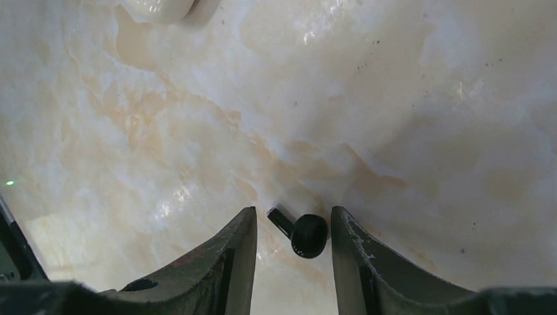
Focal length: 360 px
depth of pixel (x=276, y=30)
~15.0 cm.
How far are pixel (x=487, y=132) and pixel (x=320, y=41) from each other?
~6.9 cm.
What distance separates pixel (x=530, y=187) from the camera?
~10.8 cm.
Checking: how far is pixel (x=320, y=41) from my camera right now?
~14.0 cm.
